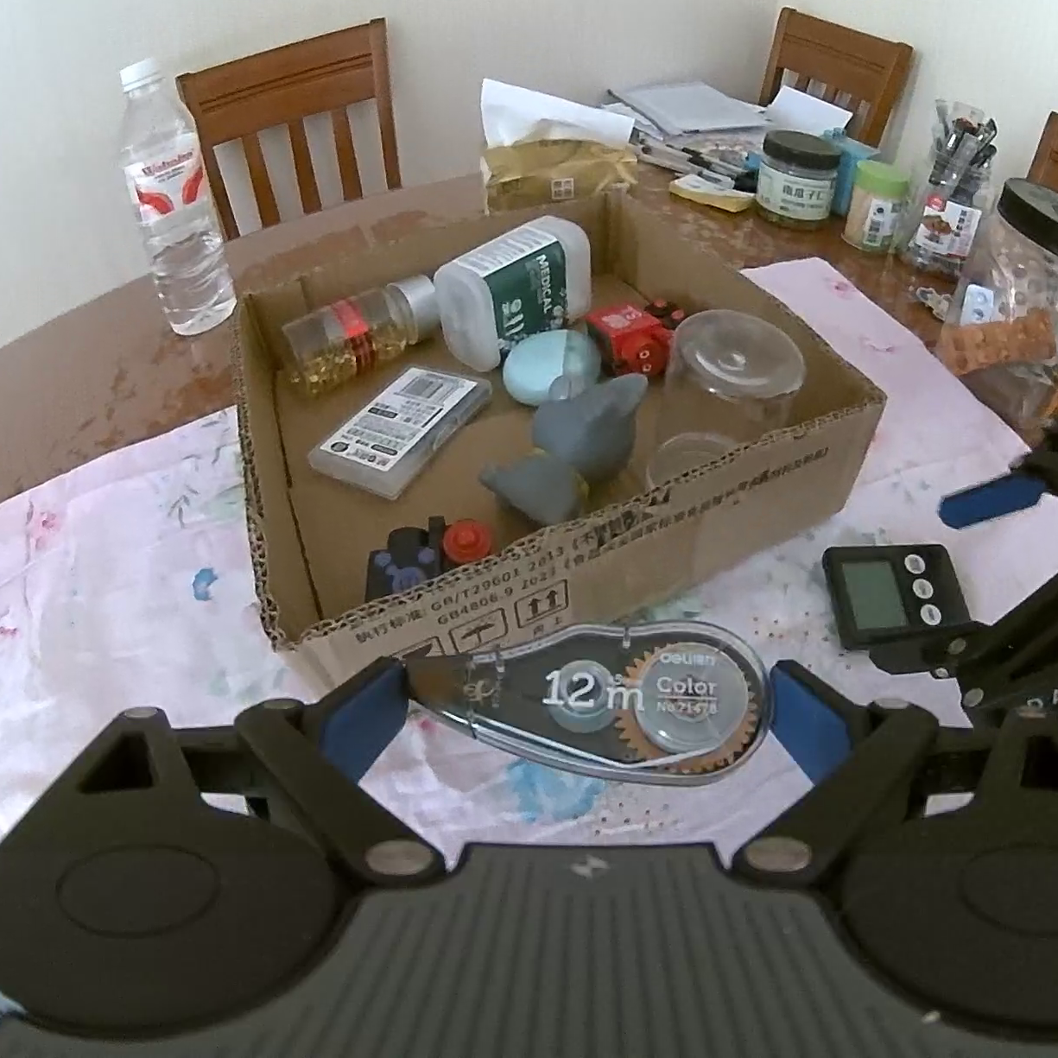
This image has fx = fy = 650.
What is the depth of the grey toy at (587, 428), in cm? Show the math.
True size ~ 7.2 cm
Edges: (517, 509), (637, 373)
Size in pixels = sqrt((637 - 517)**2 + (509 - 373)**2) = 181 px
Distance = focal length * true size / size in pixels = 650 * 7.2 / 181 = 25.9 cm
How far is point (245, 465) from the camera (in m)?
0.23
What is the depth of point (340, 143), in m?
0.98
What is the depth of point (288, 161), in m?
0.96
